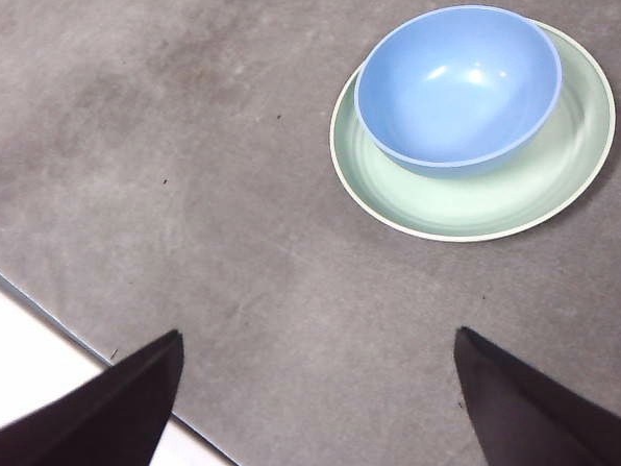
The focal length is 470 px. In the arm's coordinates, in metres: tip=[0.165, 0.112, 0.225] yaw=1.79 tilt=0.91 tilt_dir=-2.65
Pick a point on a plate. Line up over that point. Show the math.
Plate: at (497, 191)
Spot straight below the gripper: (424, 425)
Gap right in the image ≈ 0.069 m
Gap up in the image ≈ 0.158 m
Image right, in the arm's axes = (cos(yaw), sin(yaw)) = (cos(1.79), sin(1.79)) = (-0.217, 0.976)
Image up, in the arm's axes = (-sin(yaw), cos(yaw)) = (-0.976, -0.217)
Move = gap right · image right + gap up · image up = 0.069 · (-0.217, 0.976) + 0.158 · (-0.976, -0.217) = (-0.169, 0.033) m
New position = tip + move = (0.165, 0.112) + (-0.169, 0.033) = (-0.004, 0.145) m
Distance to move = √((-0.169)² + 0.033²) = 0.172 m
Lined up already (within 0.02 m)? 0.172 ≥ 0.02, so no
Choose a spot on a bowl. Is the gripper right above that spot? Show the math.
Bowl: at (458, 84)
Spot straight below the gripper: (424, 425)
Gap right in the image ≈ 0.055 m
Gap up in the image ≈ 0.262 m
Image right, in the arm's axes = (cos(yaw), sin(yaw)) = (cos(1.79), sin(1.79)) = (-0.217, 0.976)
Image up, in the arm's axes = (-sin(yaw), cos(yaw)) = (-0.976, -0.217)
Move = gap right · image right + gap up · image up = 0.055 · (-0.217, 0.976) + 0.262 · (-0.976, -0.217) = (-0.268, -0.003) m
New position = tip + move = (0.165, 0.112) + (-0.268, -0.003) = (-0.103, 0.109) m
Distance to move = √((-0.268)² + (-0.003)²) = 0.268 m
Lined up (within 0.02 m)? 0.268 ≥ 0.02, so no
